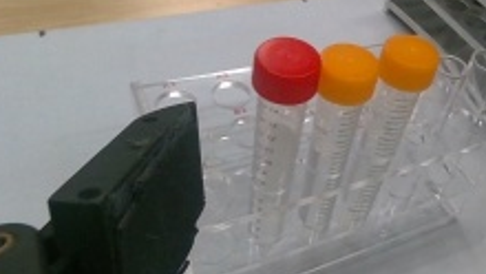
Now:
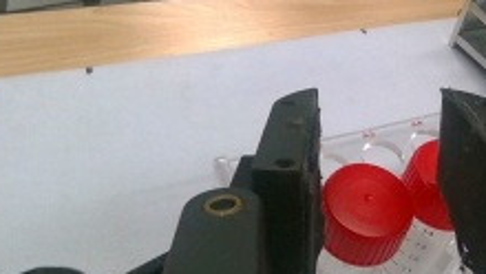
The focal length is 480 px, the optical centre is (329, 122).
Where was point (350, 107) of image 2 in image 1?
hidden
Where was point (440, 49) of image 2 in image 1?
[374, 15]
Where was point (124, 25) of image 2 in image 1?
out of view
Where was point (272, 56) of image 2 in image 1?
[215, 21]
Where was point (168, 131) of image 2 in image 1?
[113, 84]
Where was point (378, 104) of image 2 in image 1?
hidden
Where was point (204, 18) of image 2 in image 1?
out of view
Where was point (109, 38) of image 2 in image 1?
[65, 9]
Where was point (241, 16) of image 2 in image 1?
out of view
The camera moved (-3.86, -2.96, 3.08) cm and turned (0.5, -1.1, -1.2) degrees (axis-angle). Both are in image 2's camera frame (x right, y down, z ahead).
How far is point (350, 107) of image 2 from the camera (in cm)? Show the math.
Match in image 1: hidden, so can't triangulate
Depth ≈ 31.3 cm
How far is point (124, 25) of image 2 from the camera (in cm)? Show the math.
Match in image 1: out of view, so can't triangulate
Depth ≈ 36.9 cm
